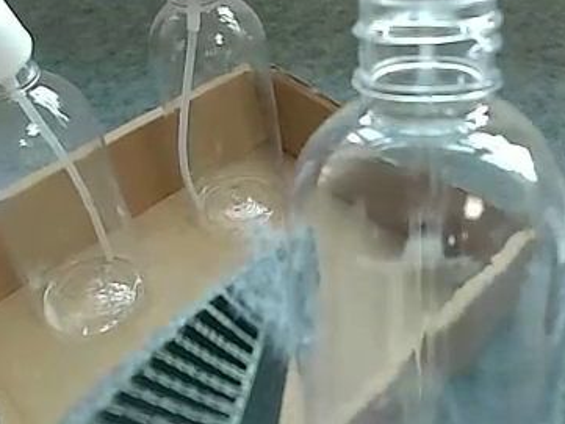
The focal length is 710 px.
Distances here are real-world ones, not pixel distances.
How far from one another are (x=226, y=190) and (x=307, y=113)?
0.047 metres

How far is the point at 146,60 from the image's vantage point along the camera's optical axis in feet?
1.299

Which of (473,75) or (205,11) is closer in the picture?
(473,75)

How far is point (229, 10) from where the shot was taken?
23.6cm

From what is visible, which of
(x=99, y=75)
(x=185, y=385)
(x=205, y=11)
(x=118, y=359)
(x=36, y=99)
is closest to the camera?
(x=185, y=385)

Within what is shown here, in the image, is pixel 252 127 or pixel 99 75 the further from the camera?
pixel 99 75

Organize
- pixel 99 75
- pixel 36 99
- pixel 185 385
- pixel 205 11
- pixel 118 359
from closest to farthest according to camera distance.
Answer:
pixel 185 385 → pixel 36 99 → pixel 205 11 → pixel 118 359 → pixel 99 75

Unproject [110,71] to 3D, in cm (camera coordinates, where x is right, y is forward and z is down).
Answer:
(-9.4, 39.1, -7.7)

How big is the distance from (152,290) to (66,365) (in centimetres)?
3.9

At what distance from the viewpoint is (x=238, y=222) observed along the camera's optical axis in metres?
0.293

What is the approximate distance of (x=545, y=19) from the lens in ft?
1.269

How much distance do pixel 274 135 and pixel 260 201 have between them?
0.032m

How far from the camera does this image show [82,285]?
269 mm

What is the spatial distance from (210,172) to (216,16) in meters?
0.068

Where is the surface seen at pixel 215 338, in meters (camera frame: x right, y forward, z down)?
(-0.010, 0.108, 0.019)

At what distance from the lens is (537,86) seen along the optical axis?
344mm

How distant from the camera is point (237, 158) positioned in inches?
10.94

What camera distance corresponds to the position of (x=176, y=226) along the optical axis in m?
0.297

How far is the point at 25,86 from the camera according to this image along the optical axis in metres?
0.205

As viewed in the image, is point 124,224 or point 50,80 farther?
point 124,224

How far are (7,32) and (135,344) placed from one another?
0.116 metres

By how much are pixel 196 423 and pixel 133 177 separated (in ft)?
0.686

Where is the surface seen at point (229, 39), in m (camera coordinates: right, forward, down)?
(-0.018, 0.239, -0.059)
